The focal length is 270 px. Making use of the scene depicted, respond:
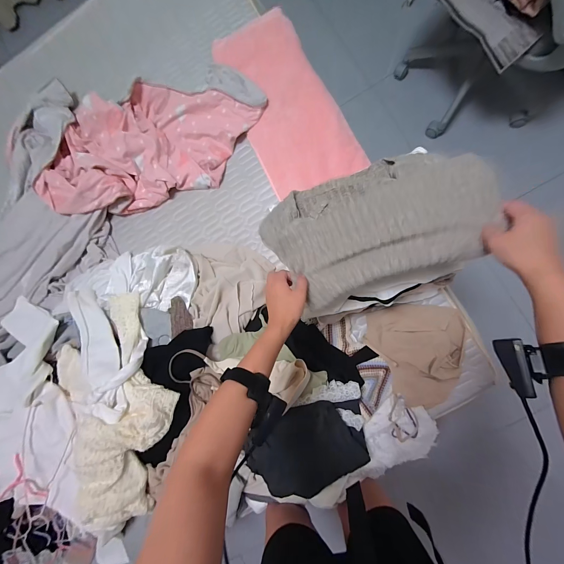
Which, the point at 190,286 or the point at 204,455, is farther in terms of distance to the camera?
the point at 190,286

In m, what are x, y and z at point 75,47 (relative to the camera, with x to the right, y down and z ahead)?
(-0.779, -0.886, 1.040)

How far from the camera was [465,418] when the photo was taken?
1100 mm

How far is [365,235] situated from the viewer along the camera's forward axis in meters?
0.423

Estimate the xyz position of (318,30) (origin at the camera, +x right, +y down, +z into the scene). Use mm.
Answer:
(172, -1163, 1253)

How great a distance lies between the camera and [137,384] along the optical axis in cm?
66.4

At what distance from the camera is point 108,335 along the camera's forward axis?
2.546ft

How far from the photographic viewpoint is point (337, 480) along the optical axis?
620 millimetres

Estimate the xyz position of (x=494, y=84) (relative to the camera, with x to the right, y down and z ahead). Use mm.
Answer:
(862, -797, 1072)

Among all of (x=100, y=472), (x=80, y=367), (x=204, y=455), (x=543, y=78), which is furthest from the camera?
(x=543, y=78)

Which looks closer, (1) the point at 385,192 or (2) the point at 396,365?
(1) the point at 385,192

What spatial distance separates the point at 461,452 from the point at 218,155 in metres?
1.502

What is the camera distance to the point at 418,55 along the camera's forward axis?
1.183 m

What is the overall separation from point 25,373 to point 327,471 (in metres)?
0.854

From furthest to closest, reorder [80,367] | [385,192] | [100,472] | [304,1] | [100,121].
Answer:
[304,1] > [100,121] > [80,367] > [100,472] > [385,192]

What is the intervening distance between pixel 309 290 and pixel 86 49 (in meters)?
1.302

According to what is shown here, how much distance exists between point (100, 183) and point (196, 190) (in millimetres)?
271

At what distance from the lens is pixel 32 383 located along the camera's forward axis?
29.96 inches

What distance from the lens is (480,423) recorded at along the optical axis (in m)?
1.045

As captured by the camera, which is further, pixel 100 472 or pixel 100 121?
pixel 100 121

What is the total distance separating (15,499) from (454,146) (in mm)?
2030

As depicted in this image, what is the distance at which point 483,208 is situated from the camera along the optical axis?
1.274 ft

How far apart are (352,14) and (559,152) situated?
3.563 feet
